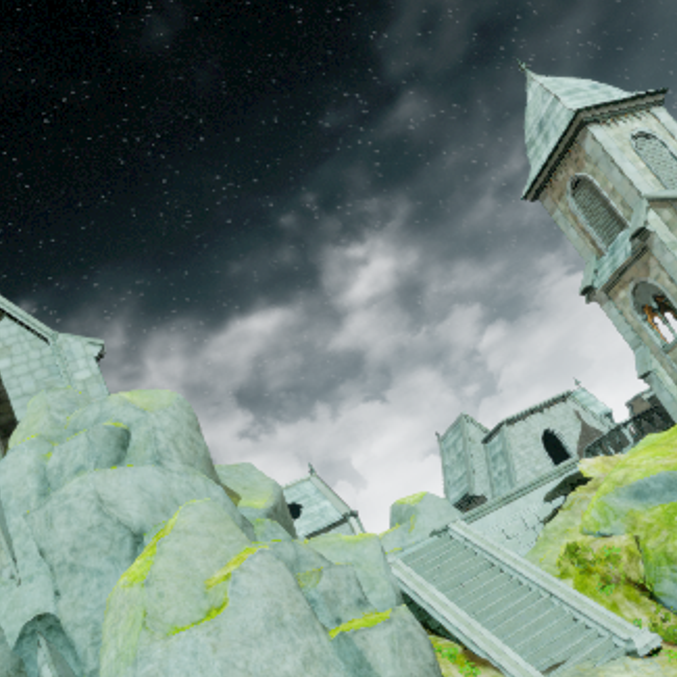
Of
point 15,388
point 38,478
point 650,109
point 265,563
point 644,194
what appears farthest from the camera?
point 650,109

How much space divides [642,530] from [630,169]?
56.9 ft

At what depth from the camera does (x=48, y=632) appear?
12842mm

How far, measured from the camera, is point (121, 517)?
41.6 feet

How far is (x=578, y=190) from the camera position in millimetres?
31877

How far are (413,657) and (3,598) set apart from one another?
8.32 metres

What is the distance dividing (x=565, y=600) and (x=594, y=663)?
6.50 ft

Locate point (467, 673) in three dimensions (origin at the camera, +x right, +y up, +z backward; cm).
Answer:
(294, -759, -1457)

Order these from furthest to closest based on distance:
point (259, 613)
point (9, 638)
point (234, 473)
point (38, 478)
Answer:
point (234, 473) → point (38, 478) → point (9, 638) → point (259, 613)

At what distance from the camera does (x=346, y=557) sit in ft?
47.5

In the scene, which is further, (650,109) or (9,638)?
(650,109)

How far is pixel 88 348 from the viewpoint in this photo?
20282 millimetres

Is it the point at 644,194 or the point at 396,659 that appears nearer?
the point at 396,659

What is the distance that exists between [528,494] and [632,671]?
8.49 m

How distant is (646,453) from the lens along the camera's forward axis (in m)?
21.4

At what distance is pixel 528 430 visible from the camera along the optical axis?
149 ft

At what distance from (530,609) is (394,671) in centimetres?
767

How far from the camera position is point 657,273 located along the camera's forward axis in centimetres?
2815

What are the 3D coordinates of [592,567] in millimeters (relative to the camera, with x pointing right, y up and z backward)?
(7071, -6386, -17908)

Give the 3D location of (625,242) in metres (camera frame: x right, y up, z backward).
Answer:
(12.87, 4.17, -29.47)

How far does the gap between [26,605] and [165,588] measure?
4.78 m

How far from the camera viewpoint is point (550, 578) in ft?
56.3
